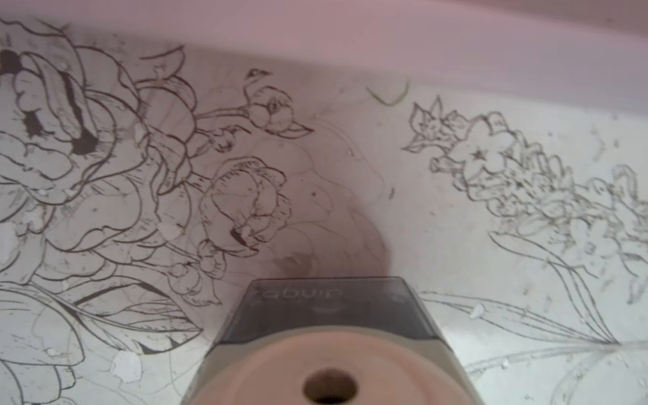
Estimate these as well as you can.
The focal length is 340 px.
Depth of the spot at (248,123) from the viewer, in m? About 0.108m from the camera.
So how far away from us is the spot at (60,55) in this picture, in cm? It's about 10.3cm away.
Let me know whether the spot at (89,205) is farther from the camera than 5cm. Yes.
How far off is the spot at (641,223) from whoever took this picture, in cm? That's 11.9cm.
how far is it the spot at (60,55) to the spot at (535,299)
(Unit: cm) They're about 17.3cm apart.
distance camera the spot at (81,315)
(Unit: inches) 4.6in from the camera.
